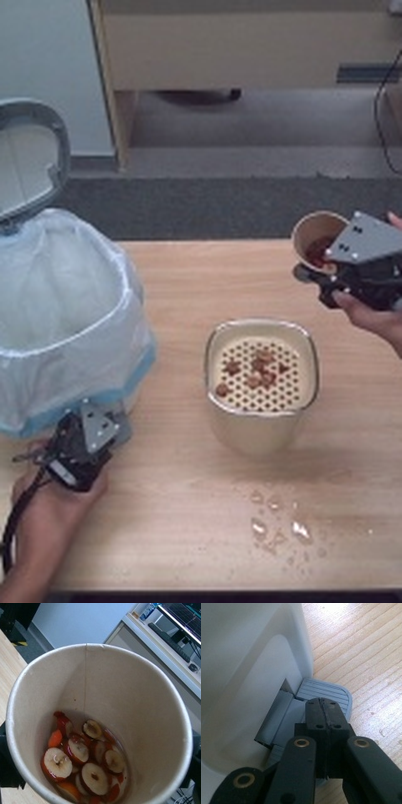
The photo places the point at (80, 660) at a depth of 0.10 meters.
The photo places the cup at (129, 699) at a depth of 0.11 meters.
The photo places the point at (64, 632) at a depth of 1.61 meters.
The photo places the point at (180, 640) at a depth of 1.76 meters.
